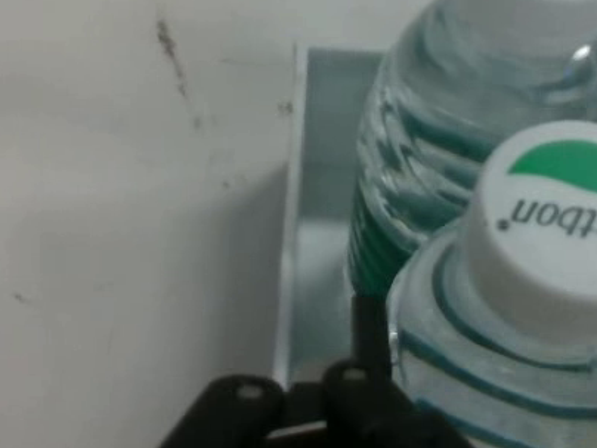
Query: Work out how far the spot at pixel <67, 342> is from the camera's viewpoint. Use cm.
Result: 33.6 cm.
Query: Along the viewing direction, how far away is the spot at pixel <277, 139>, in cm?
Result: 37.1 cm.
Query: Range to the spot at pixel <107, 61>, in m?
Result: 0.387 m.
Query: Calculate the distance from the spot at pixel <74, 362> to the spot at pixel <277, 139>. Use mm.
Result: 117 mm.
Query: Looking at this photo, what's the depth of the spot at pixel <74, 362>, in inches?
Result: 13.1 in.
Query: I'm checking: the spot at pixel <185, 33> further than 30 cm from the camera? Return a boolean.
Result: True
